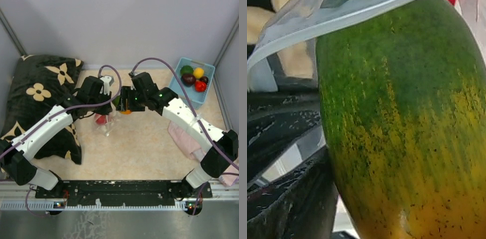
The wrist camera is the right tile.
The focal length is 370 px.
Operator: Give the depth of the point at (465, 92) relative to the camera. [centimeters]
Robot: That's 10.3 cm.
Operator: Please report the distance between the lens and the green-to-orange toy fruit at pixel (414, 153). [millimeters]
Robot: Looks like 100 mm.
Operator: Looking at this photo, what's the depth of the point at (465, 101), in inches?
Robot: About 4.0 in.
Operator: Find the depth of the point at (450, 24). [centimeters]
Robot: The point at (450, 24) sits about 10.9 cm away.
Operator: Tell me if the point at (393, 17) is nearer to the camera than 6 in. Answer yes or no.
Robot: yes
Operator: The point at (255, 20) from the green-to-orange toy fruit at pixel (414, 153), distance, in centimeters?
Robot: Just about 33.9 cm.
